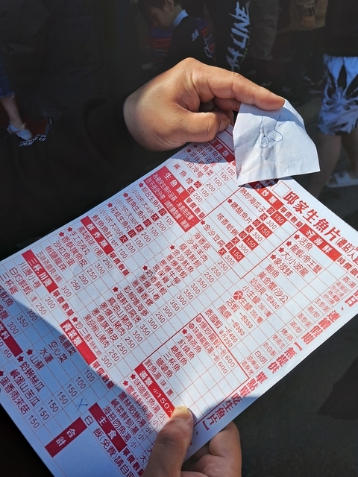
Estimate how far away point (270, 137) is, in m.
0.29
